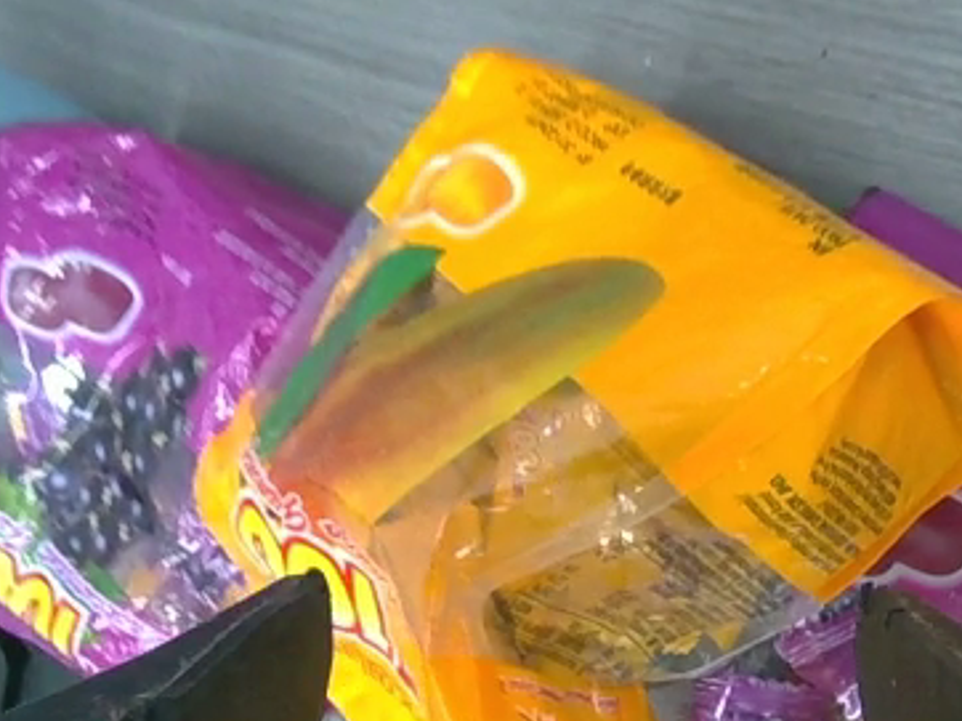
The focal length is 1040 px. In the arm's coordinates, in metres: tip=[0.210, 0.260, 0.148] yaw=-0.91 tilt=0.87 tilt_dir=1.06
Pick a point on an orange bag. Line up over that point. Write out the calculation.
Orange bag: at (601, 432)
Where the gripper would land: (657, 577)
Error right in the image ≈ -0.008 m
Error up in the image ≈ 0.024 m
Image right, in the arm's axes = (cos(yaw), sin(yaw)) = (cos(-0.91), sin(-0.91)) = (0.614, -0.790)
Image up, in the arm's axes = (-sin(yaw), cos(yaw)) = (0.790, 0.614)
Move = error right × image right + error up × image up = -0.008 × (0.614, -0.790) + 0.024 × (0.790, 0.614) = (0.014, 0.021) m
Goal = tip + move = (0.210, 0.260) + (0.014, 0.021) = (0.224, 0.281) m
Length of the move = √(0.014² + 0.021²) = 0.025 m
Already lined up (within 0.02 m)? 0.025 ≥ 0.02, so no
